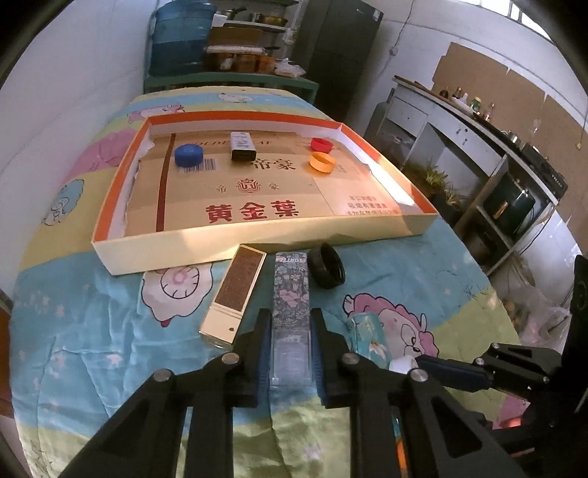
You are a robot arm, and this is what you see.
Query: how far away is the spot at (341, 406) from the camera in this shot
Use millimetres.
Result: 66 mm
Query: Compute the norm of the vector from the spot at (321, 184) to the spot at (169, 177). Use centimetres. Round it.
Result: 15 cm
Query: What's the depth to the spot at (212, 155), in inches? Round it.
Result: 8 in
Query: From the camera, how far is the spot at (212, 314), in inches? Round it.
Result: 4 in
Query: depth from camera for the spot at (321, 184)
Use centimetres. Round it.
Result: 22 cm
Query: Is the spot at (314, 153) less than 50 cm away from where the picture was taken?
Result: Yep
